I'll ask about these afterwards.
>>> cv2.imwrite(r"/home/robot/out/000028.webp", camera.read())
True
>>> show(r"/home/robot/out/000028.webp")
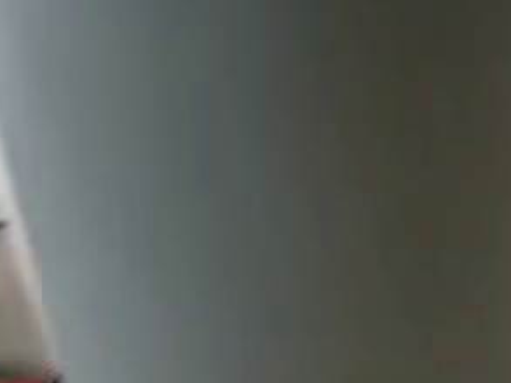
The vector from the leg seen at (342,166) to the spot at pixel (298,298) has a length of 1.1 cm.
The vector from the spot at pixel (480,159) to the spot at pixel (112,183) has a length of 2.6 cm.
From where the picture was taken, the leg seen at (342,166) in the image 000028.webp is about 4.7 cm away.
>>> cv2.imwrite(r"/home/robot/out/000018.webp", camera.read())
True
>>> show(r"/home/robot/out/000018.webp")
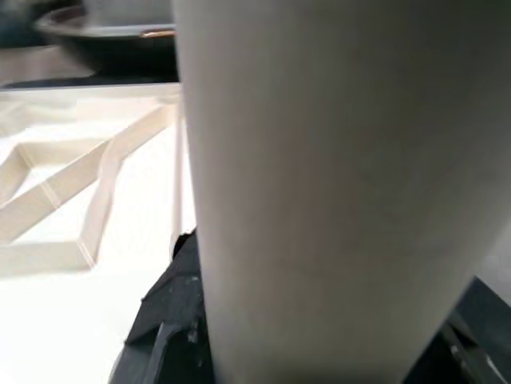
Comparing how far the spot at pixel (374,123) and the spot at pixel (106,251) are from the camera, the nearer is the spot at pixel (374,123).
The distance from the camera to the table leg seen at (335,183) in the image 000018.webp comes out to 4.8 cm.
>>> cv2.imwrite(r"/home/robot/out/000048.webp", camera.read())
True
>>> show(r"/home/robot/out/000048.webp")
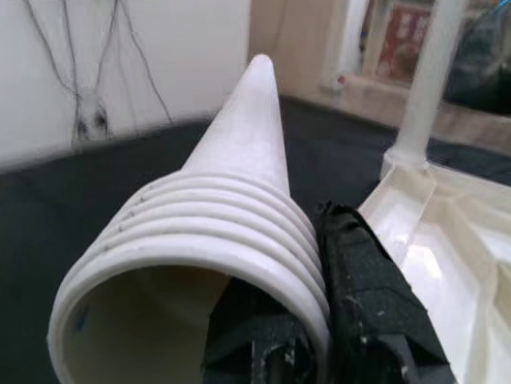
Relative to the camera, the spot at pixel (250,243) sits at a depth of 6.2 cm.
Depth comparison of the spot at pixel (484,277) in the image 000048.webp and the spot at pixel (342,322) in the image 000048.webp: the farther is the spot at pixel (484,277) in the image 000048.webp.
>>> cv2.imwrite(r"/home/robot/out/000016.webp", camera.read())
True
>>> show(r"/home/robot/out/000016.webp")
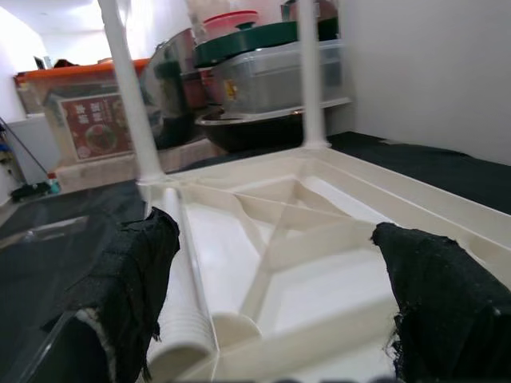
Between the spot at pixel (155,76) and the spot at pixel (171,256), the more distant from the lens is the spot at pixel (155,76).
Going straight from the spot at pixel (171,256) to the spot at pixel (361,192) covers 35.7 cm.
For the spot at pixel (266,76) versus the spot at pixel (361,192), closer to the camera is the spot at pixel (361,192).
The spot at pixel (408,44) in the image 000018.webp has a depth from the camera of 4.1 cm.
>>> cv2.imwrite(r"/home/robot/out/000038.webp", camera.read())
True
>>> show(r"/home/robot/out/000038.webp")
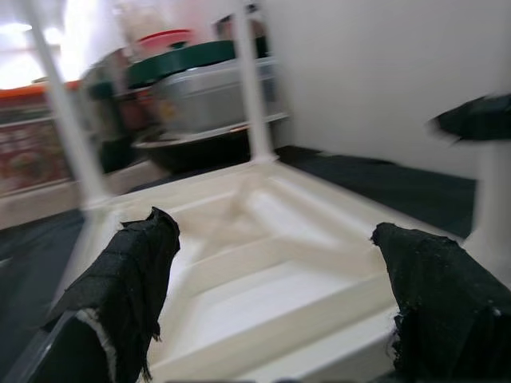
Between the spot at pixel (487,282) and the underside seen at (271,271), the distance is 24.9 cm.
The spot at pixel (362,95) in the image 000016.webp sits 78.7 cm from the camera.
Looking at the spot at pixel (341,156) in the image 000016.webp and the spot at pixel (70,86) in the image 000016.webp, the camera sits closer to the spot at pixel (341,156) in the image 000016.webp.
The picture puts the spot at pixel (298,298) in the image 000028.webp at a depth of 5.2 cm.
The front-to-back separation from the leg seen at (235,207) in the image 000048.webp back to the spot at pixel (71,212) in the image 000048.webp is 29.7 cm.
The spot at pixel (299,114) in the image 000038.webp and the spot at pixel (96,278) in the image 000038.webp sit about 78.2 cm from each other.
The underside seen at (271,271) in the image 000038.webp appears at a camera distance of 30.5 cm.
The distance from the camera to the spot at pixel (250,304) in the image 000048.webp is 6.2 cm.
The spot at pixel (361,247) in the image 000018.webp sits 5.3 cm from the camera.
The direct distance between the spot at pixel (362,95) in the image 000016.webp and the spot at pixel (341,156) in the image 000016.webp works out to 33.3 cm.
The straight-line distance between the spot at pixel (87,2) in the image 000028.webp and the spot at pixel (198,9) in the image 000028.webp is 0.8 cm.
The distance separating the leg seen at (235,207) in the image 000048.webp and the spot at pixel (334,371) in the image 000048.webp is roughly 3.2 cm.
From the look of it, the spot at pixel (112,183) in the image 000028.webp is 5.3 cm from the camera.
